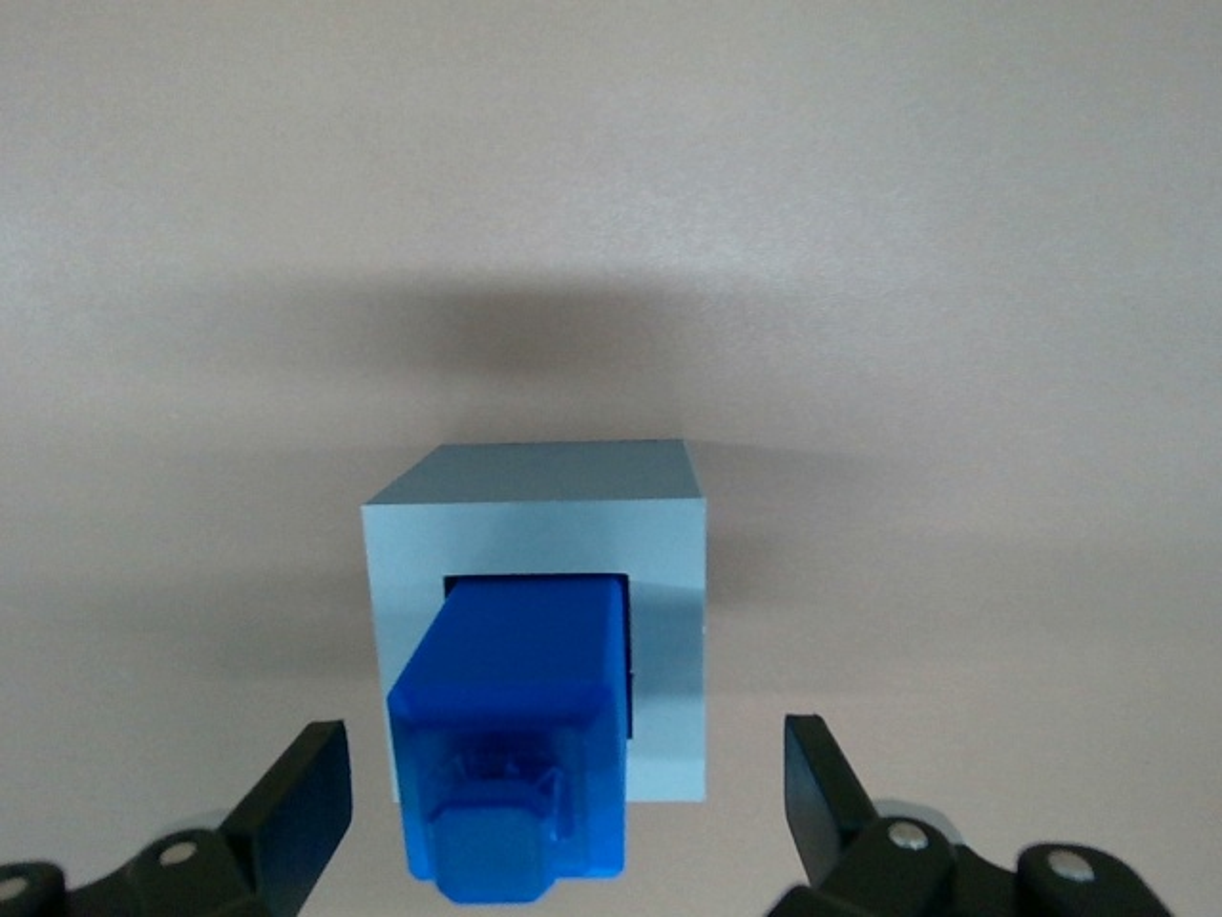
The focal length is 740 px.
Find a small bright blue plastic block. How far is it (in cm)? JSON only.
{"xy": [506, 705], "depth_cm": 13.5}
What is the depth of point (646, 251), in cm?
25.6
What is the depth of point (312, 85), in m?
0.248
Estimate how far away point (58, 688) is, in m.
0.291
